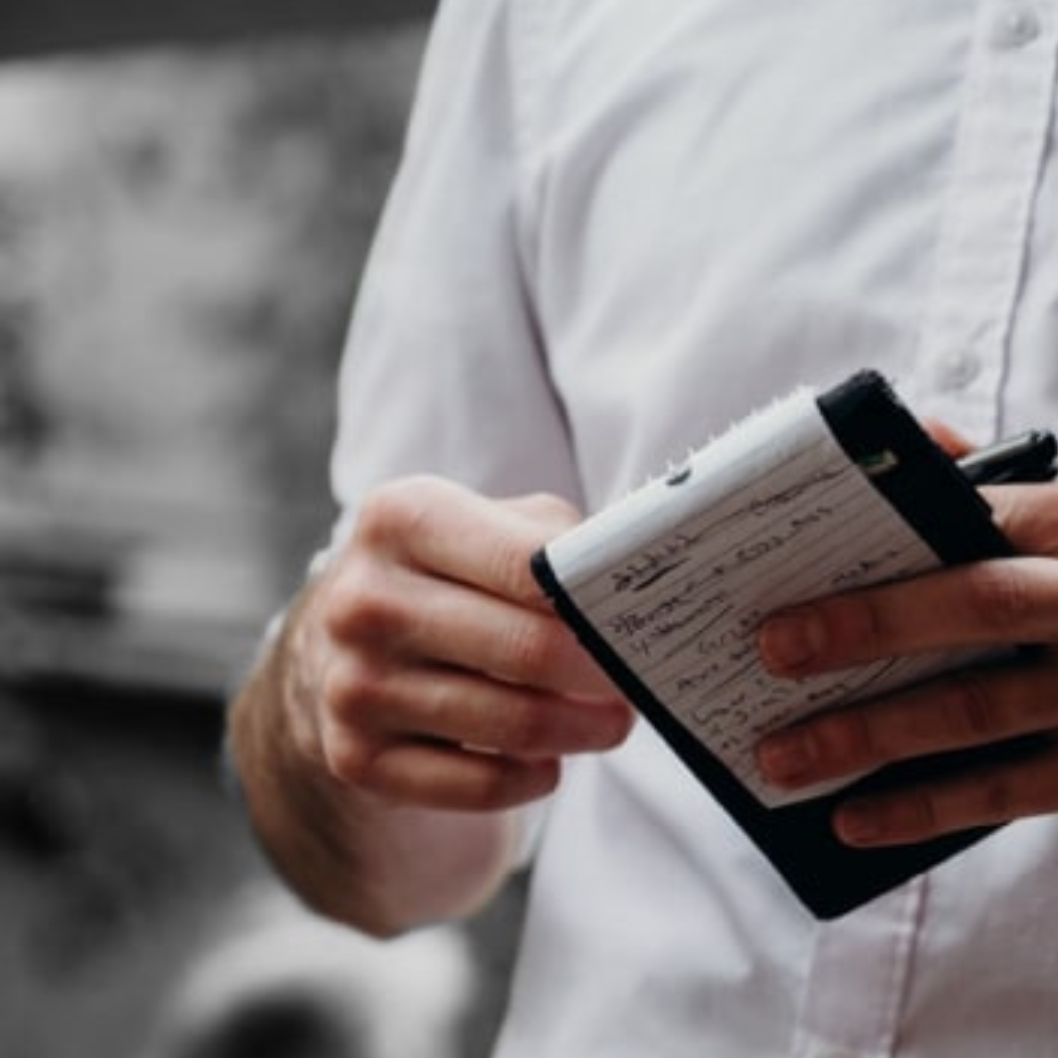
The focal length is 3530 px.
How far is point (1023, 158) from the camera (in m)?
0.963
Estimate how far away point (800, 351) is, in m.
0.972
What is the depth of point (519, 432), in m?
1.076
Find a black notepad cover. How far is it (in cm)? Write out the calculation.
Pixel: (812, 818)
Endpoints: (788, 884), (890, 390)
Size in pixels = √((890 - 788)² + (884 - 390)²) = 504 px
Physical size ≈ 11.0 cm
Depth = focal length · physical size / size in pixels = 3530 · 11.0 / 504 = 77.0 cm
